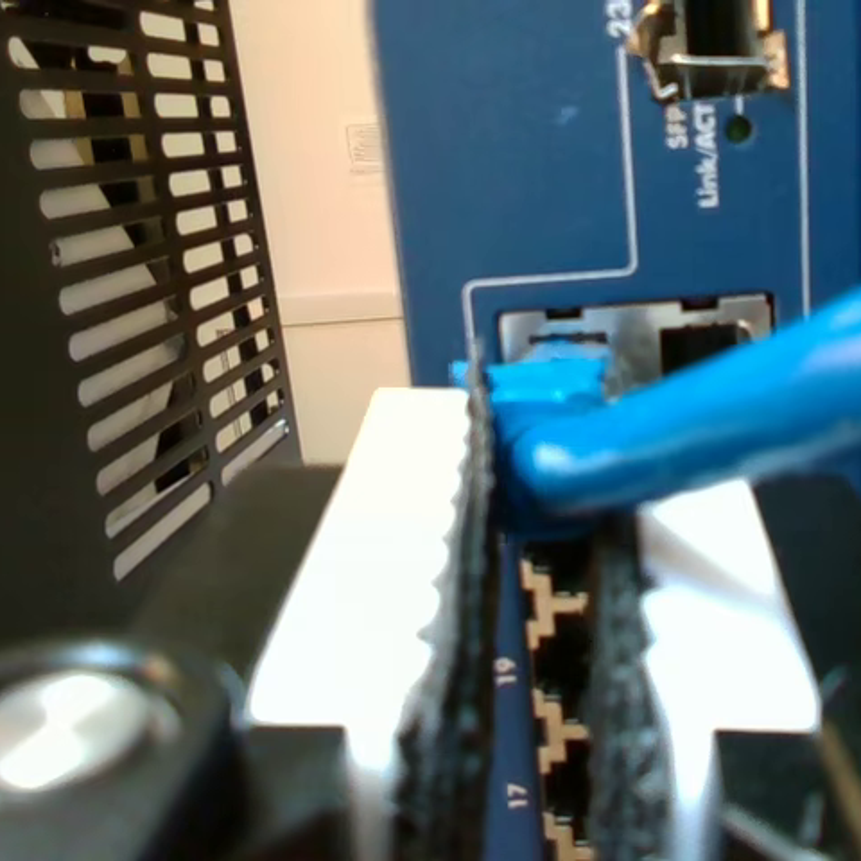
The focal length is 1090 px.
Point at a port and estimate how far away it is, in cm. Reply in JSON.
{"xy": [705, 49], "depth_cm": 9.6}
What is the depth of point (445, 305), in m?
0.103
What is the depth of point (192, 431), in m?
0.409
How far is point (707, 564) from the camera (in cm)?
8.1
